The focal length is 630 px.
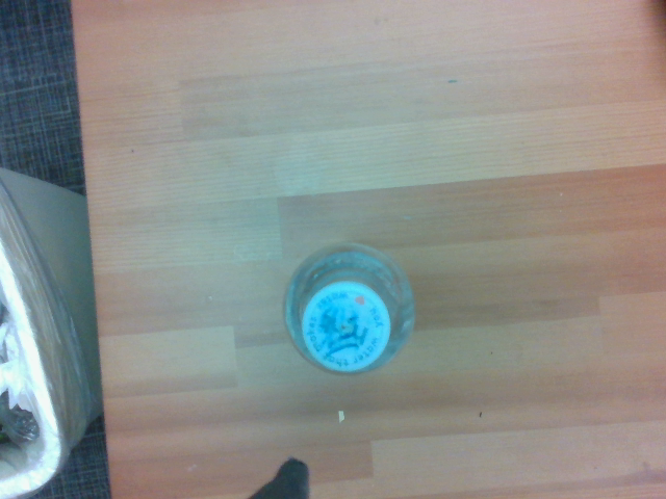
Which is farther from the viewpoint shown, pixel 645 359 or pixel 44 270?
pixel 44 270

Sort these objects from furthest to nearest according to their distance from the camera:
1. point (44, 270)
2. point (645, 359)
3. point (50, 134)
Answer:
point (50, 134) → point (44, 270) → point (645, 359)

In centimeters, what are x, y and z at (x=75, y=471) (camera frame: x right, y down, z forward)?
(-46.6, 41.1, 114.5)

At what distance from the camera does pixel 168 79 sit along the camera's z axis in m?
0.443

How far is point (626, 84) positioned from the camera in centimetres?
43.8

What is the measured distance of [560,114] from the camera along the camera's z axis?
17.25 inches

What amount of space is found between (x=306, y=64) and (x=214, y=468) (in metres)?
0.287

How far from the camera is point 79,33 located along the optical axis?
44.5 cm

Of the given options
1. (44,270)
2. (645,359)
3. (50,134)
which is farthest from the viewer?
(50,134)

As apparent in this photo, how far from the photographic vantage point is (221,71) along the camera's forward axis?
0.443 m

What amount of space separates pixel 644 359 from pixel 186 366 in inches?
12.36

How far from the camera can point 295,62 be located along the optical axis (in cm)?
44.2

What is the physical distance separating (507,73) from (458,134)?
0.177 ft

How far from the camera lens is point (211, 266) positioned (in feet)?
1.444

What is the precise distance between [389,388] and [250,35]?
0.264 m

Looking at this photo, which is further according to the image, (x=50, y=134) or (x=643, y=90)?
(x=50, y=134)

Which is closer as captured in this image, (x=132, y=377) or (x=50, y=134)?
(x=132, y=377)

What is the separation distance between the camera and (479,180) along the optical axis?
0.438 meters

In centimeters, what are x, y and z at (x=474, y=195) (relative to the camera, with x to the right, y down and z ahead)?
(9.7, -3.3, 43.8)

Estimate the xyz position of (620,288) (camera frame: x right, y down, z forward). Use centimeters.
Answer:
(19.6, 3.1, 43.6)

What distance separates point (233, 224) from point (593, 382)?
0.886 ft

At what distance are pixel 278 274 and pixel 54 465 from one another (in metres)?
0.280

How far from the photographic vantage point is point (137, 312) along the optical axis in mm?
440
